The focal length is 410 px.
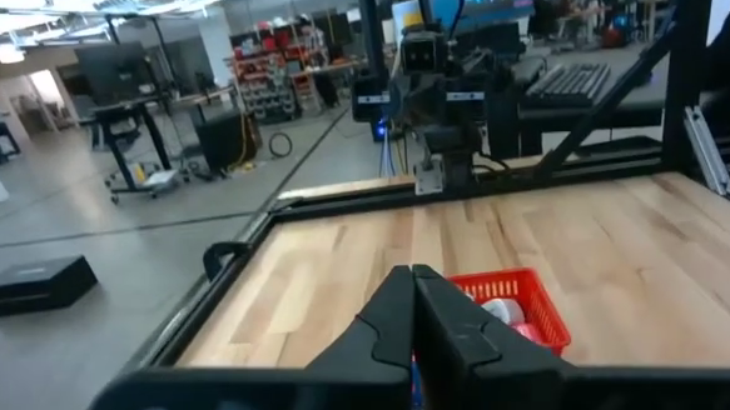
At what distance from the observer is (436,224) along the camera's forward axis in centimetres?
66.8

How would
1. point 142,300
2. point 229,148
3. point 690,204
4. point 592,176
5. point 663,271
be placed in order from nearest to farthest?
point 663,271 < point 690,204 < point 592,176 < point 142,300 < point 229,148

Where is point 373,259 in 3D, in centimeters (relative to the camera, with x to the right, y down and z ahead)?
(1.3, 8.1, 60.5)

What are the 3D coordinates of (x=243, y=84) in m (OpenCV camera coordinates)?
(-1.511, -1.504, 5.087)

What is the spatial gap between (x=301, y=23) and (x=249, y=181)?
2191 millimetres

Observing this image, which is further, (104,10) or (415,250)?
(104,10)

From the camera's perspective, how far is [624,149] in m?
0.77

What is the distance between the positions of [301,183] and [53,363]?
222.3 cm

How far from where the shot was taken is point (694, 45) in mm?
598

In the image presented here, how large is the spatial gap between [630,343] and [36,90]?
6445mm

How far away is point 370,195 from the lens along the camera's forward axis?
801 mm

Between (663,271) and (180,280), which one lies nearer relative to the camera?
(663,271)

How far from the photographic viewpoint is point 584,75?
1.07 m

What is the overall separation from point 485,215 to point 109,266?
3.04 m

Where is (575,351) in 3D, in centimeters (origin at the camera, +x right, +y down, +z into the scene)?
(19.7, 13.8, 37.1)

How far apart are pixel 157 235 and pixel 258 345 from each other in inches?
126.28

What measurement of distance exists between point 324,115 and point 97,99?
2.72 metres

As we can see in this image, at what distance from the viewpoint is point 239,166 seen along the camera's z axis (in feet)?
15.40

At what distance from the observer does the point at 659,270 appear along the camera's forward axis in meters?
0.45

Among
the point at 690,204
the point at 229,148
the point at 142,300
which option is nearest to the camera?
the point at 690,204

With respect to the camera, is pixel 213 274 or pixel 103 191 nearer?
pixel 213 274

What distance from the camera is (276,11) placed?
4.95m

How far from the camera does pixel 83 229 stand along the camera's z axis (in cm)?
373.1
